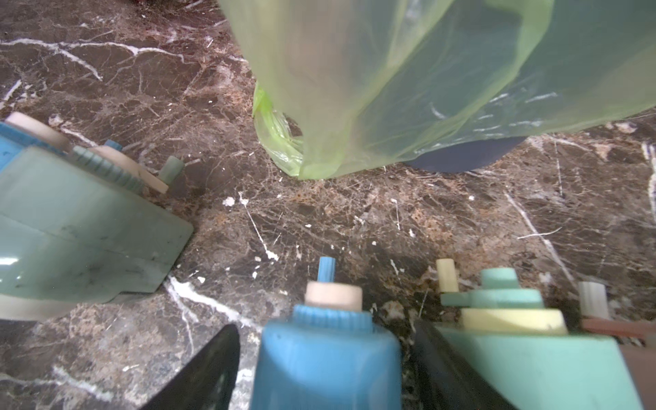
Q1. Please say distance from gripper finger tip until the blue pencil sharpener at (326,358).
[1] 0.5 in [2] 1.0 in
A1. 2

